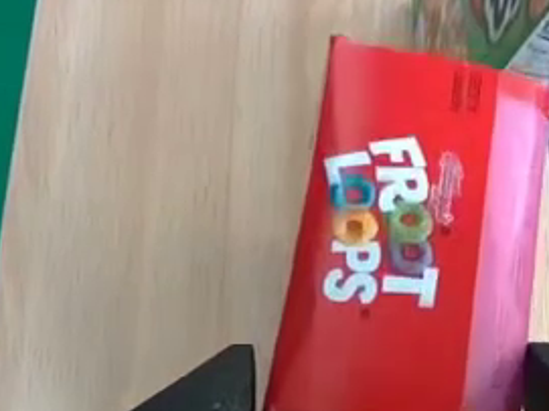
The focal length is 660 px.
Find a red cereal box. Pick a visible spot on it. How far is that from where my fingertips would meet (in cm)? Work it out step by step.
Where the fingertips would meet: at (404, 380), depth ≈ 10.9 cm
Red cereal box: at (408, 304), depth ≈ 10.7 cm
Forward = object depth - fingertip depth = 10.7 - 10.9 = -0.2 cm
Right of the fingertips ≈ 0.0 cm
Down from the fingertips ≈ -1.3 cm
Total distance = sqrt(forward^2 + right^2 + down^2) = sqrt((-0.2)^2 + 0.0^2 + (-1.3)^2) = 1.3 cm
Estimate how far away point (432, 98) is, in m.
0.115
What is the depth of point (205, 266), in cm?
22.3
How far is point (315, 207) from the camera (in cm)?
11.0
